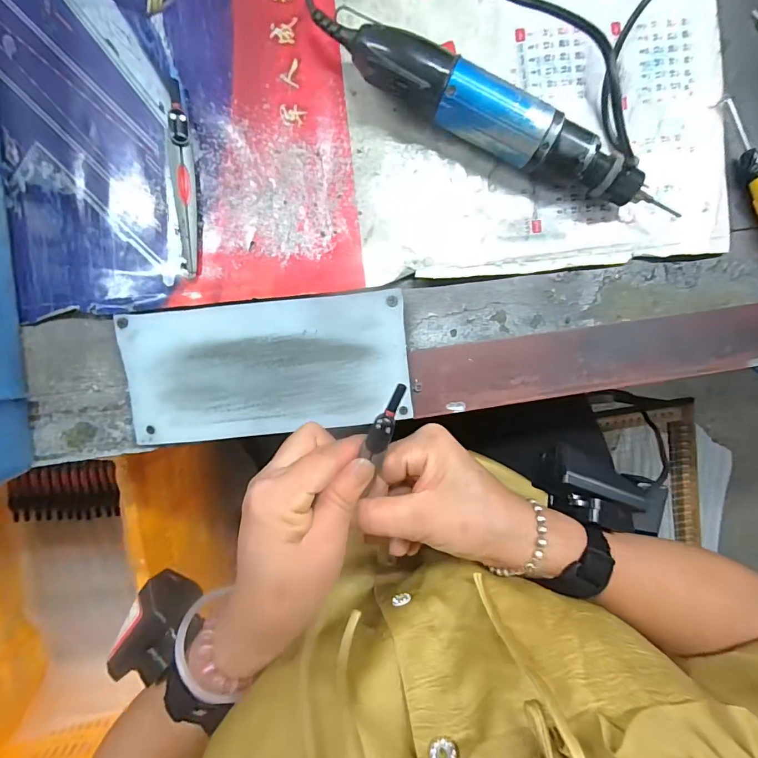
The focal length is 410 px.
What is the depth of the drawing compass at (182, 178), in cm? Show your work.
Opposite edges: (173, 77), (194, 278)
Real span parallel to the image plane ≈ 13.9 cm
Span in pixels = √((194 − 173)² + (278 − 77)²) = 202 px
Distance from the camera = focal length × real span ÷ span in pixels = 410 × 13.9 ÷ 202 = 28.2 cm
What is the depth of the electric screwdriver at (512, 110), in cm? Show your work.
Opposite edges: (354, 44), (679, 214)
Real span parallel to the image plane ≈ 25.0 cm
Span in pixels = √((679 − 354)² + (214 − 44)²) = 367 px
Distance from the camera = focal length × real span ÷ span in pixels = 410 × 25.0 ÷ 367 = 27.9 cm
